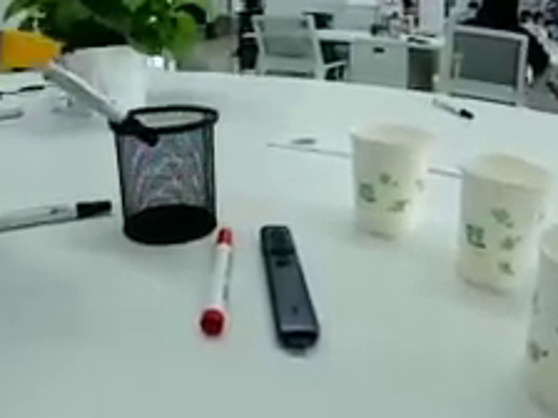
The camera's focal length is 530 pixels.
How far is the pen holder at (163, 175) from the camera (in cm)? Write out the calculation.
Real size ≈ 7.3 cm
Edge pixels: (120, 176), (212, 176)
Apparent size = 212 - 120 = 92 px
Distance from the camera = focal length * real size / apparent size = 530 * 7.3 / 92 = 42.1 cm
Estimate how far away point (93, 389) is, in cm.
26.5
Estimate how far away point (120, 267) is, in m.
0.393
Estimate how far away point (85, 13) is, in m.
0.779
